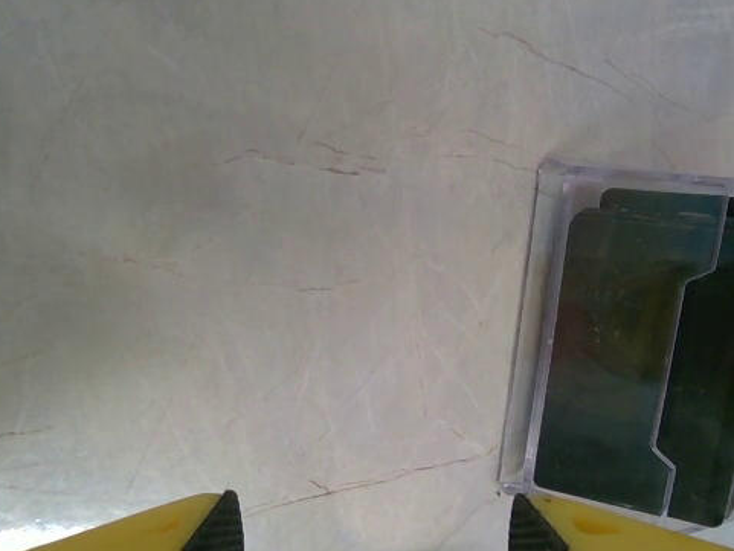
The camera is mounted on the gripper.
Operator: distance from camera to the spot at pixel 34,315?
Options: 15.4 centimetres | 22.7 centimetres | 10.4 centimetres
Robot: 10.4 centimetres
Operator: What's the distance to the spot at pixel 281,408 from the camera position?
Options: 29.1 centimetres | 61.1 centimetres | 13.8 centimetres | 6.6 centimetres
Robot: 13.8 centimetres
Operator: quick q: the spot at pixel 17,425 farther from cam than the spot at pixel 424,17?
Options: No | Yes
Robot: No
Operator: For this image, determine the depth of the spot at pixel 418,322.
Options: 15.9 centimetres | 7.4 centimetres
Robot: 15.9 centimetres
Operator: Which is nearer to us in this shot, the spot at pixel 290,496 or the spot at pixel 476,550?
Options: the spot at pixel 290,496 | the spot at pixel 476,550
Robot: the spot at pixel 290,496
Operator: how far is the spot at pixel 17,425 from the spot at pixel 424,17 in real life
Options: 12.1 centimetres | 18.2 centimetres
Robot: 12.1 centimetres
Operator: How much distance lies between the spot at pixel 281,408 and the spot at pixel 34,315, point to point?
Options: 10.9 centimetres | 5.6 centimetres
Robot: 5.6 centimetres
